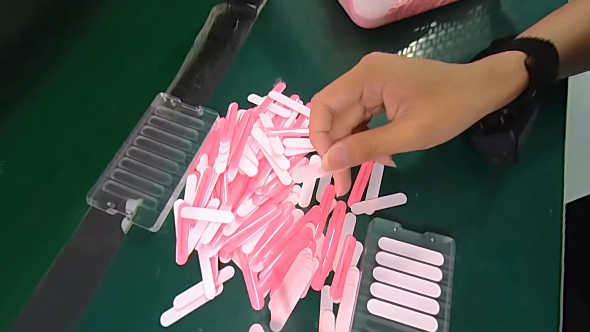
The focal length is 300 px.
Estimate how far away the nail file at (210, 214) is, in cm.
25.3
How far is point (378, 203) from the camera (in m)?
0.264
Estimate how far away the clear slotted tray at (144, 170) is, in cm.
28.0
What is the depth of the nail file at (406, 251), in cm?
24.0
